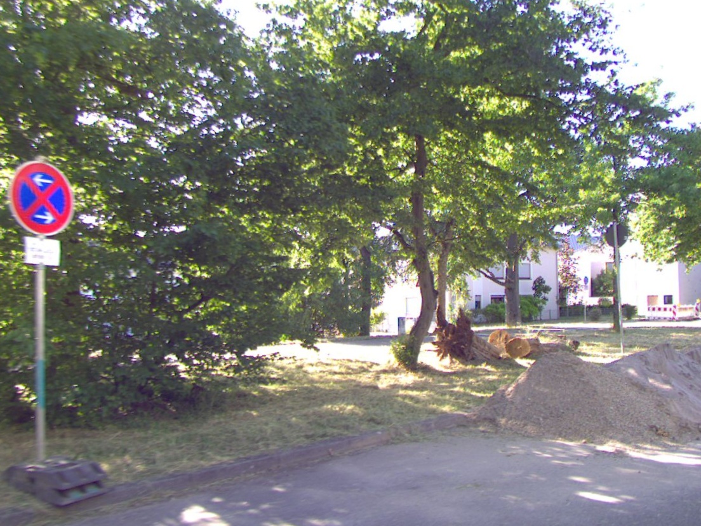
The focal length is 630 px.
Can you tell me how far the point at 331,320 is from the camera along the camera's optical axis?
93.8ft

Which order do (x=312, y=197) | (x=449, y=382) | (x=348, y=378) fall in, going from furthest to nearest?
(x=348, y=378) > (x=449, y=382) > (x=312, y=197)

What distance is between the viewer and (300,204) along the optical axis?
31.0 feet

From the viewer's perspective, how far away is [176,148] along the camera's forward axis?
752 cm

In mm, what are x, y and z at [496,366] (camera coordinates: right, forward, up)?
(2982, 13055, -2060)

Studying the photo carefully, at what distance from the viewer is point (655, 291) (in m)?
73.5

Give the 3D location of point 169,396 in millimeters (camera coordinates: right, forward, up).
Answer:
(-2861, 9729, -2033)

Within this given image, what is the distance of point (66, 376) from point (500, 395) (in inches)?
218

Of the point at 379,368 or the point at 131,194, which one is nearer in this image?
the point at 131,194

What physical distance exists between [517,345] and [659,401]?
22.6 feet

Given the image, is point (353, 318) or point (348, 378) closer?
point (348, 378)

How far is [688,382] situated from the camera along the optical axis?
9.25 metres

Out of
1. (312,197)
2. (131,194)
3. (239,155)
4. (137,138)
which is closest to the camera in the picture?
(131,194)

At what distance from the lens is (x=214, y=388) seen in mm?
9561

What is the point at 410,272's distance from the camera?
144 ft

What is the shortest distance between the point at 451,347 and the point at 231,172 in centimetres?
754

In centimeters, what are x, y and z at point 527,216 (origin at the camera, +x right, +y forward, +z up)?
(399, 1467, 99)

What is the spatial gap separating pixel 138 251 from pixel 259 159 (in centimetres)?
240

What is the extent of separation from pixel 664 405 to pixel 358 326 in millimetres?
20137

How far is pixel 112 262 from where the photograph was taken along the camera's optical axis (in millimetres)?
6848

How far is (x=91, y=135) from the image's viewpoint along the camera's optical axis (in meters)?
7.55

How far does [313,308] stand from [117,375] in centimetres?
1991

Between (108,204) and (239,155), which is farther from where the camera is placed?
(239,155)
